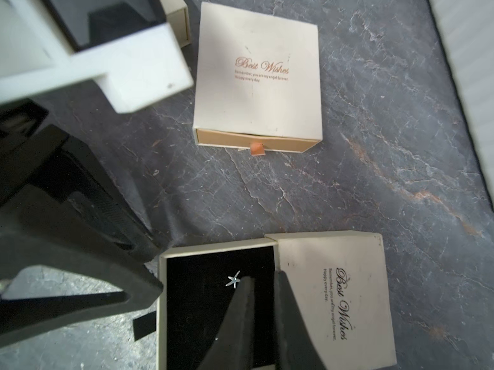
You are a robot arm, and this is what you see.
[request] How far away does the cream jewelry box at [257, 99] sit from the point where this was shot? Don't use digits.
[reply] Fifteen centimetres
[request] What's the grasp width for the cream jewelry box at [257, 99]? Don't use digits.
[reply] Nine centimetres
